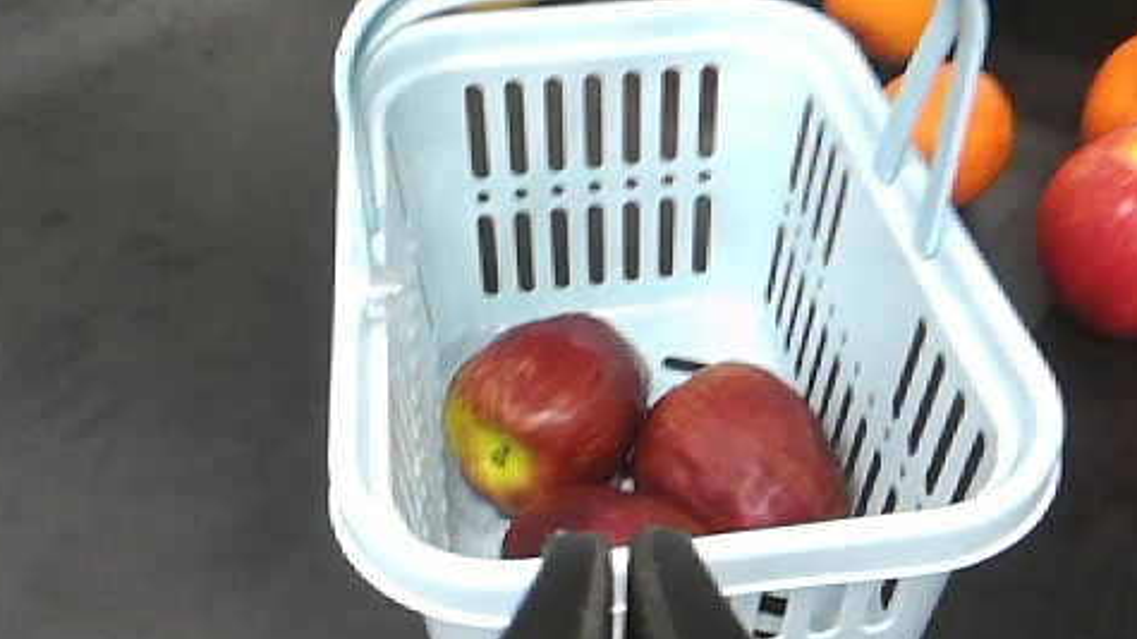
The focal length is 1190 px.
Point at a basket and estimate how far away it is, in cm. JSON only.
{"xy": [692, 171], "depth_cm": 52.7}
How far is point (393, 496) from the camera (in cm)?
32.5
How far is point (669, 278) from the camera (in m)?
0.564
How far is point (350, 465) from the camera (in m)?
0.306
